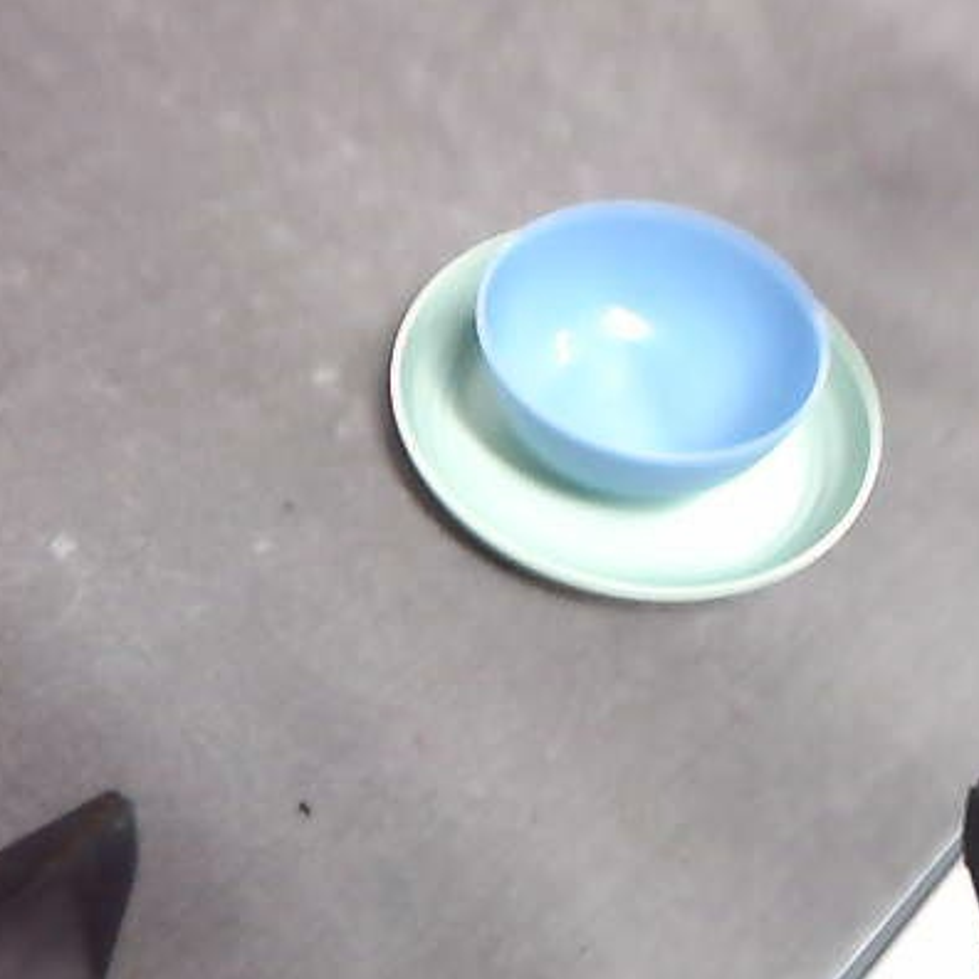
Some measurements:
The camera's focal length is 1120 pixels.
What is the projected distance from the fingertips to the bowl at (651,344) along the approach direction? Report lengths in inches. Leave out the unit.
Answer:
15.1
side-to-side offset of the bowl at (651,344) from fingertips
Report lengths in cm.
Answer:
right by 4.1
